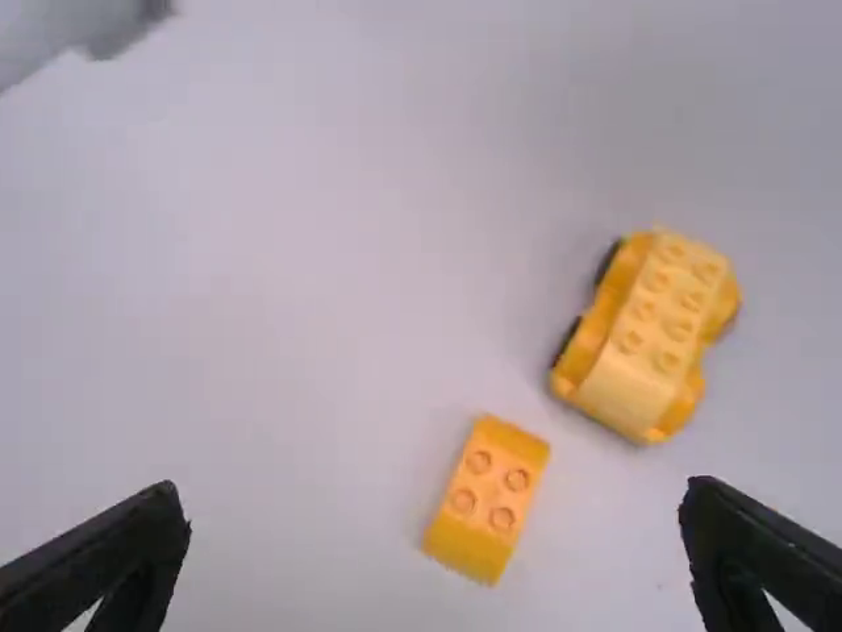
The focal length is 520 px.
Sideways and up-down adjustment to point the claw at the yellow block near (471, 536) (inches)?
0.6 inches to the right, 3.4 inches down
